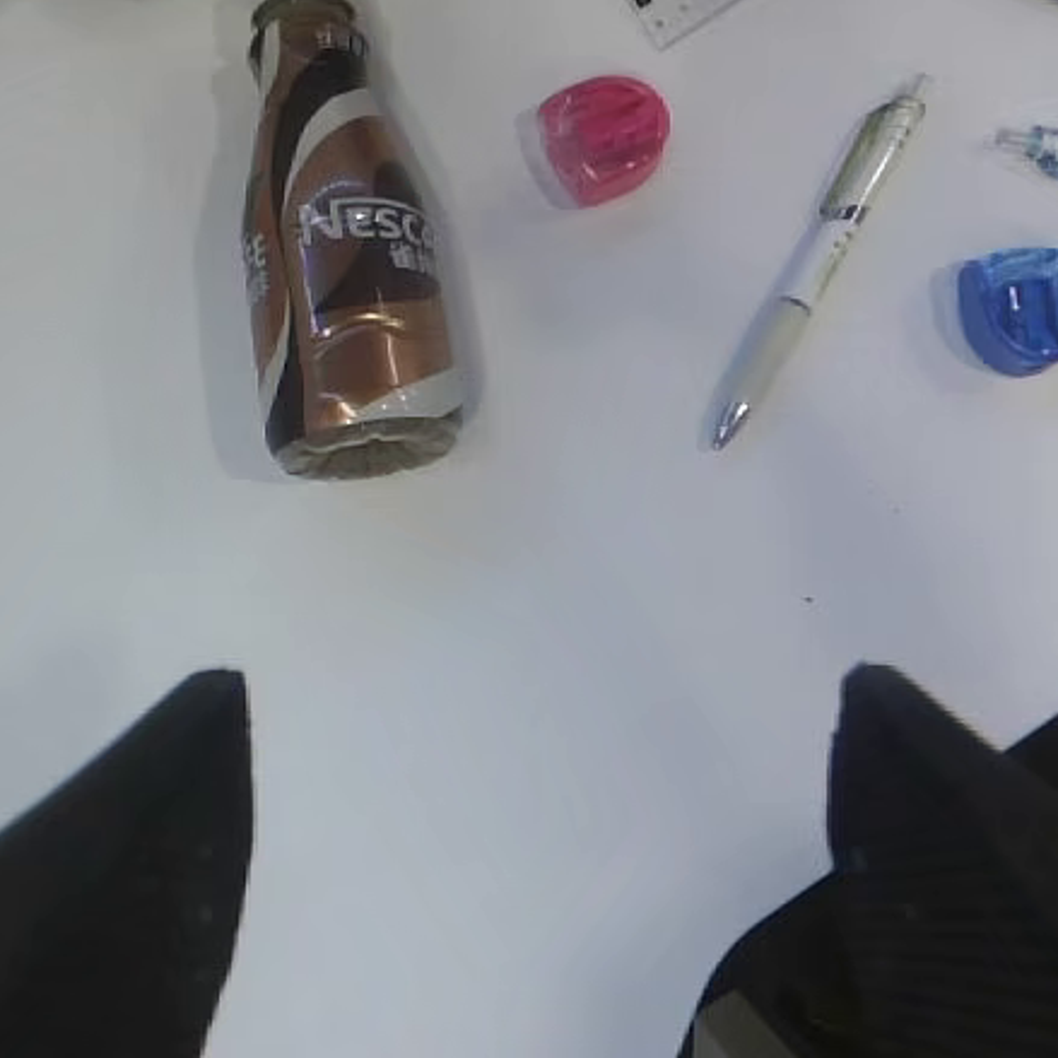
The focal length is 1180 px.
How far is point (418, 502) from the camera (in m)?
0.378
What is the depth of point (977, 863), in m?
0.086
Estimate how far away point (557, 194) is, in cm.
40.0
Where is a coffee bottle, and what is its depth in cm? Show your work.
Position in the image: (353, 336)
Edges: (243, 235), (422, 210)
Apparent size = sqrt((422 - 243)^2 + (235 - 210)^2) = 181 px
Real size ≈ 5.3 cm
Distance = focal length * real size / apparent size = 1180 * 5.3 / 181 = 34.6 cm
